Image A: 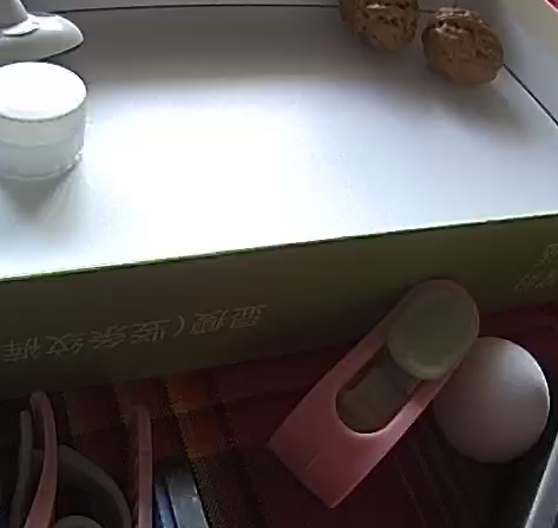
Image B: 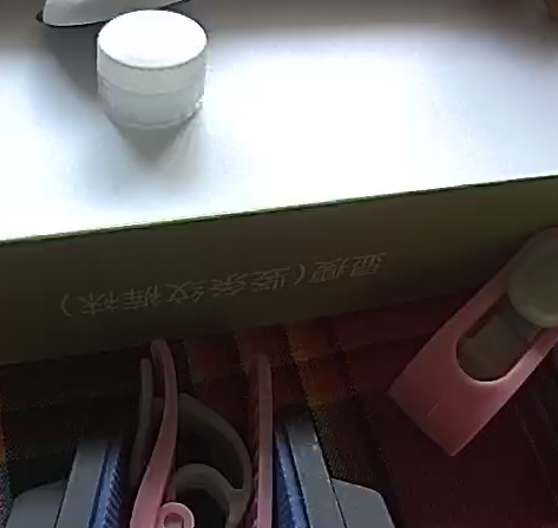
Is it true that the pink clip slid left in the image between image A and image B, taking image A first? no
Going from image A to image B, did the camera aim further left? yes
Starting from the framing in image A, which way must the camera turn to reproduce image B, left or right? left
